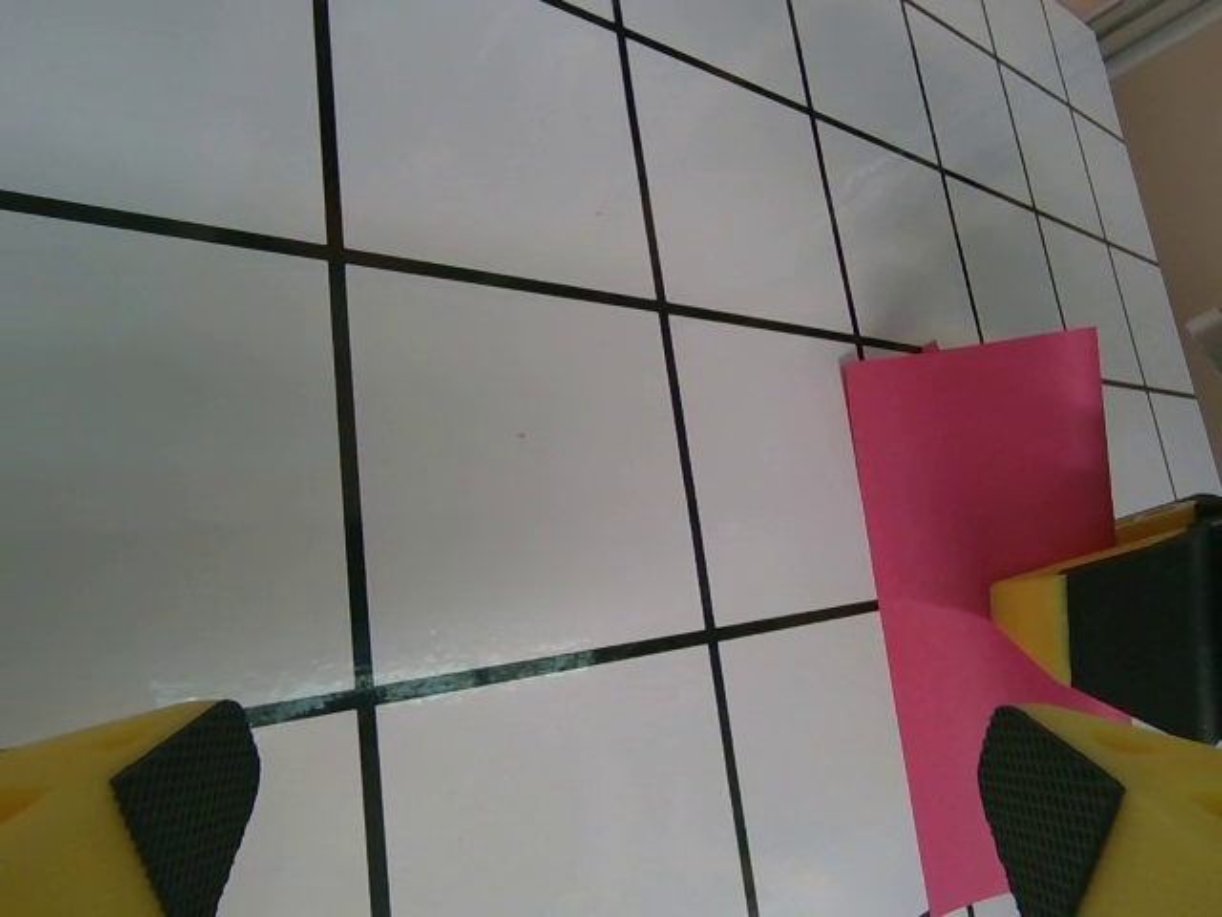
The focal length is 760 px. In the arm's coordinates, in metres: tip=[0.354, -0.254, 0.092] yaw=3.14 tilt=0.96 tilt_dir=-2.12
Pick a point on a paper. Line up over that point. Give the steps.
Paper: pixel (978, 440)
Going straight down, the gripper lands at: (377, 725)
Gap right in the picture ~ 0.187 m
Gap up in the picture ~ 0.091 m
Picture right, in the arm's axes = (cos(yaw), sin(yaw)) = (cos(3.14), sin(3.14)) = (-1.000, 0.002)
Picture up, in the arm's axes = (-sin(yaw), cos(yaw)) = (-0.002, -1.000)
Move = gap right * picture right + gap up * picture up = 0.187 * (-1.000, 0.002) + 0.091 * (-0.002, -1.000) = (-0.187, -0.091) m
Target = tip + move = (0.354, -0.254) + (-0.187, -0.091) = (0.167, -0.345) m
Distance to move = sqrt((-0.187)**2 + (-0.091)**2) = 0.208 m
Lined up to begin with (within 0.02 m)? 0.208 >= 0.02, so no
